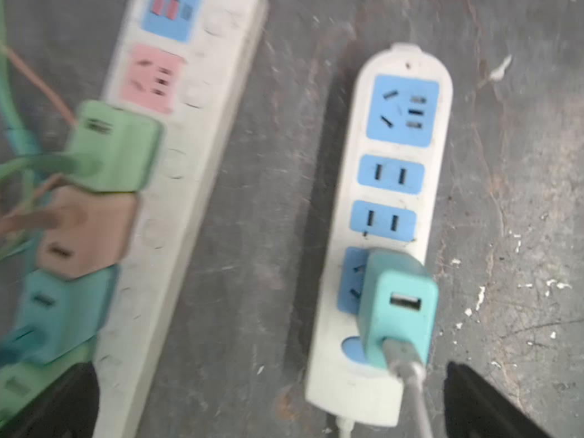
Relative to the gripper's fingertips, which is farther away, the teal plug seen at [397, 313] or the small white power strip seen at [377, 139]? the small white power strip
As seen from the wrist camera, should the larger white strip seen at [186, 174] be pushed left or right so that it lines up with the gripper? right
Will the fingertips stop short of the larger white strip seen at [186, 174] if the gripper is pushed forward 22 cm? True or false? false
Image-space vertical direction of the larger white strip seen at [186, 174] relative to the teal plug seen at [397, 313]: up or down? up
